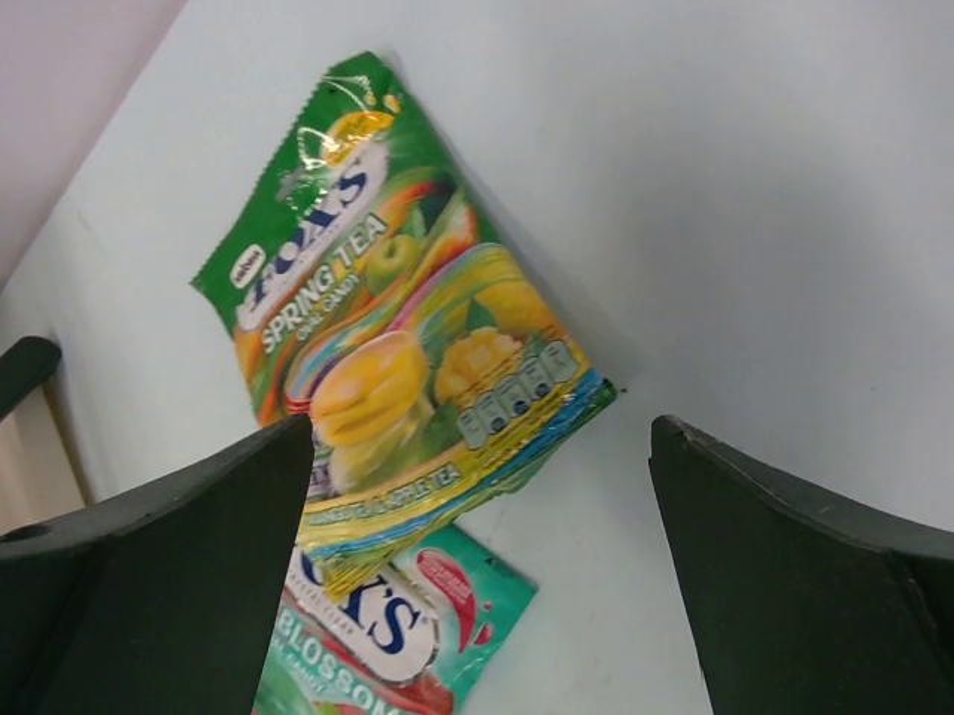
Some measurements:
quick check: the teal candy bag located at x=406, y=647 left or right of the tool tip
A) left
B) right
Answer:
A) left
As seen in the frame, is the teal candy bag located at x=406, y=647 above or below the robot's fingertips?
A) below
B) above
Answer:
A) below
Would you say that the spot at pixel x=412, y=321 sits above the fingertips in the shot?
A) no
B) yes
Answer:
B) yes
